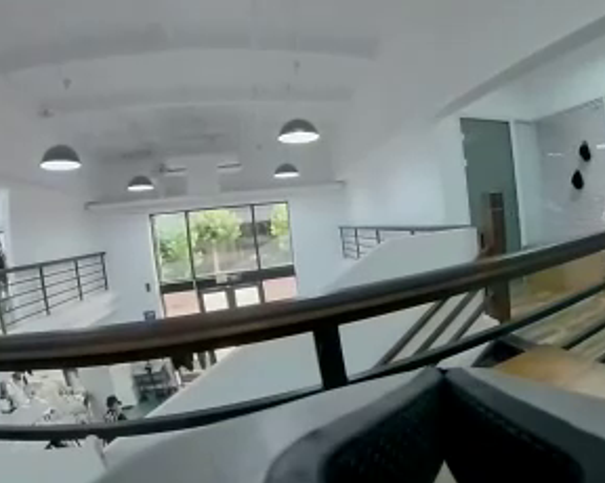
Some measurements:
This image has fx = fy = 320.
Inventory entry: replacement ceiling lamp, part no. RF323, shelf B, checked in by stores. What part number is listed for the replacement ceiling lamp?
RF323
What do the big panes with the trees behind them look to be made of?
They look like clear glass set in dark frames.
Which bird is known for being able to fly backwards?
The hummingbird
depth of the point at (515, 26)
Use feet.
5.4 ft from the camera.
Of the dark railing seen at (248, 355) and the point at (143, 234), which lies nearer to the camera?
The dark railing seen at (248, 355), I think.
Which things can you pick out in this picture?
I can see railings, hanging lamps, a tall window, trees outside, a door, white walls and black gripper-like parts in the foreground.
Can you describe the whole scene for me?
This is a bright, white-walled interior seen from an upper level, looking over a dark railing toward a tall window with greenery outside. Dome-shaped lamps hang from the ceiling, and a cluttered area is partly visible on the floor below. A door stands on the upper level at the right, and black padded-looking shapes fill the bottom edge of the view.
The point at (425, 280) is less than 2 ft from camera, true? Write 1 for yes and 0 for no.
0
